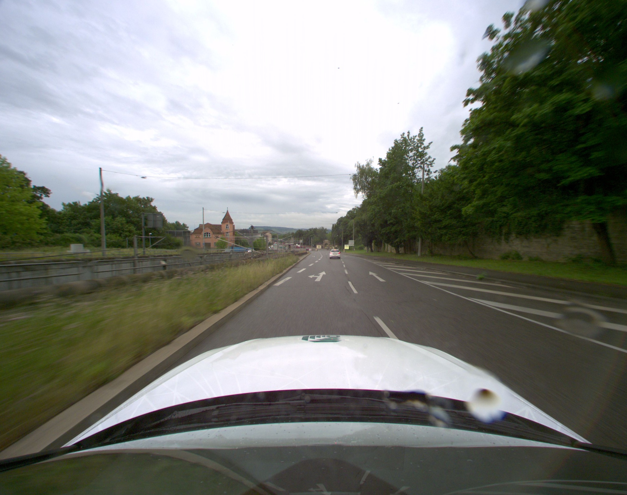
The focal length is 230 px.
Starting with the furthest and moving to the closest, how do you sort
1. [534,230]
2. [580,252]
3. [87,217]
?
[87,217] → [534,230] → [580,252]

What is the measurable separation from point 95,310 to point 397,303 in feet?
21.5

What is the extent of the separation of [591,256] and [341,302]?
15624 mm

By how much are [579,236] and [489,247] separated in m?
7.18

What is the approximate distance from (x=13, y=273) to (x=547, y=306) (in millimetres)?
23478

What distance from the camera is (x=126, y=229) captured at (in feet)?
176

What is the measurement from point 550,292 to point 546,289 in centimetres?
19

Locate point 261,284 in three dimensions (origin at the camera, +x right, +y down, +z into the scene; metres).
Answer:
(-2.29, 1.53, 9.51)

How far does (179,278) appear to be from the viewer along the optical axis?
6.76 meters

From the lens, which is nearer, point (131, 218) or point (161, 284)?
point (161, 284)

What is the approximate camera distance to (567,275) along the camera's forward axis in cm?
990

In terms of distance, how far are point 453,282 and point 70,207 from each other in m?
75.7

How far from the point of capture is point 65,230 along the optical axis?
5010 cm

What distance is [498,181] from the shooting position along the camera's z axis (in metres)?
14.8

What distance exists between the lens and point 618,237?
38.8ft

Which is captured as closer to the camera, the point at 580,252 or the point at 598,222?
the point at 598,222

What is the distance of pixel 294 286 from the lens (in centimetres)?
994

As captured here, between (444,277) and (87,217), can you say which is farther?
(87,217)

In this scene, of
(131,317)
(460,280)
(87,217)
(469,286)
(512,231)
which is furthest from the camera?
(87,217)

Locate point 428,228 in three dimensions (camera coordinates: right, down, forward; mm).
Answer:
(10403, -1659, 22096)

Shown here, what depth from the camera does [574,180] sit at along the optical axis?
9.70 meters

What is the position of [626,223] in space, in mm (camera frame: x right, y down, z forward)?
(15093, -1093, 11476)

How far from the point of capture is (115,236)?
5099cm
